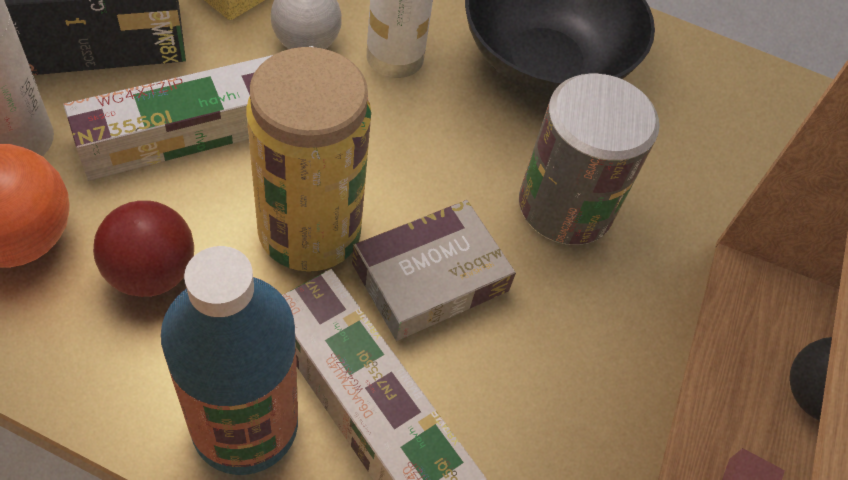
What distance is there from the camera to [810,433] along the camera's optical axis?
0.58 meters

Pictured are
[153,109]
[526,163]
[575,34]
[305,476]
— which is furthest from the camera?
[575,34]

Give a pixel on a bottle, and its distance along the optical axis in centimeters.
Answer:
(233, 363), 41.7 centimeters

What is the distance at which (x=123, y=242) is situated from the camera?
1.777 feet

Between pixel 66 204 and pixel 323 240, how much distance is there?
170mm

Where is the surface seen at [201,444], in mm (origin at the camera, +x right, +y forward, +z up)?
(-128, 505, -118)

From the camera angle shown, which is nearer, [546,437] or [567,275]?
[546,437]

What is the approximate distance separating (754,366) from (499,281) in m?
0.18

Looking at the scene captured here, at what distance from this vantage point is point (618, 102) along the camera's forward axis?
581mm

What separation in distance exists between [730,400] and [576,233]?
15.3 centimetres

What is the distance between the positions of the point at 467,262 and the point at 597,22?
11.25 inches

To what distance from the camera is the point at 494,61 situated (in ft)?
2.24

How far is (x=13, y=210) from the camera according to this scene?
0.54 meters

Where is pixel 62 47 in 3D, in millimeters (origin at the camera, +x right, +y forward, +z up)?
(-273, 663, 145)

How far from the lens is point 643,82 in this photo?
74.7cm

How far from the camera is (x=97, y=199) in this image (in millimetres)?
626

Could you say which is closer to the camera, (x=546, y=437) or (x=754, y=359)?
(x=546, y=437)

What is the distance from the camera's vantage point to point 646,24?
0.72 meters

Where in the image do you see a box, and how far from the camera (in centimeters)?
(162, 119), 62.0 centimeters
